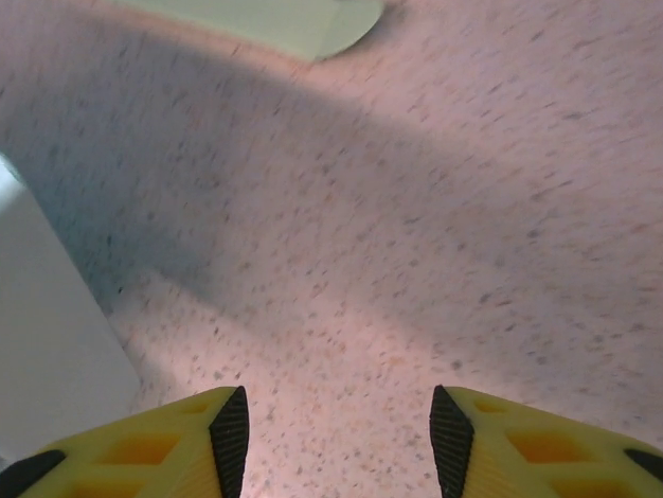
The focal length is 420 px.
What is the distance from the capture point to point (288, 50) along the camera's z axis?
0.725ft

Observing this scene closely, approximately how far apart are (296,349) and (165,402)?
70mm

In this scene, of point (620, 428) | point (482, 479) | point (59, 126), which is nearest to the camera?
point (482, 479)

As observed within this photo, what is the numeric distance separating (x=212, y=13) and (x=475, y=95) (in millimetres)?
153

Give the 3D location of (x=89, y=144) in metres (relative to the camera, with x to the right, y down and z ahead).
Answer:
(-0.142, -0.061, 0.243)

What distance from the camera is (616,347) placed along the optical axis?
0.555 ft

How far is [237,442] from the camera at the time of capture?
8.4 cm

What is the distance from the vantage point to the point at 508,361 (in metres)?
0.176

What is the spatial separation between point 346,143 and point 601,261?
0.129 metres

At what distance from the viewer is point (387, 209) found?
0.200 m

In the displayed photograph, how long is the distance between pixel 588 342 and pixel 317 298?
11.8 centimetres

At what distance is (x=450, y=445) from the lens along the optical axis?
79mm

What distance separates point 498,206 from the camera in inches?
7.52

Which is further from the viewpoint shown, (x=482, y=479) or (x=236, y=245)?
(x=236, y=245)

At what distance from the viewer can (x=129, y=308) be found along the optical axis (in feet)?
0.702

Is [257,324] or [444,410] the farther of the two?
[257,324]

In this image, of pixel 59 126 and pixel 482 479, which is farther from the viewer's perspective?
pixel 59 126

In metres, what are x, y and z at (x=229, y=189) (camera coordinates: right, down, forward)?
(-0.054, -0.031, 0.219)

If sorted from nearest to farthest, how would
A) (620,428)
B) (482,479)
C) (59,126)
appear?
(482,479) < (620,428) < (59,126)

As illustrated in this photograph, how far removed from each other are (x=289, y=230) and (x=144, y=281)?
0.082 m

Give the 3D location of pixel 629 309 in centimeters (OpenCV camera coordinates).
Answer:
(12.5, 2.6, 17.1)

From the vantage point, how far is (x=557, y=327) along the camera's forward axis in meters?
0.175
